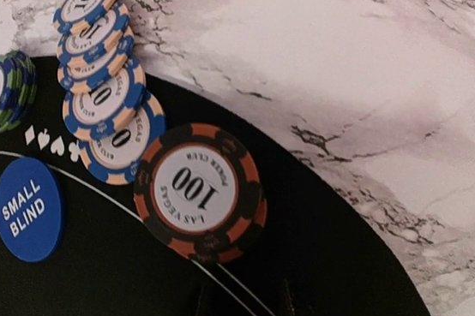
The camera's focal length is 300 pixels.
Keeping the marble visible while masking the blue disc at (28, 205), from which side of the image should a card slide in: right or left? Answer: Left.
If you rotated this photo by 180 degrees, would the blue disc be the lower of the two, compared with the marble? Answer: No.
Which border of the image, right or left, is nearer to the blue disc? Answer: Left.
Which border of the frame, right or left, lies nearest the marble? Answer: Right.
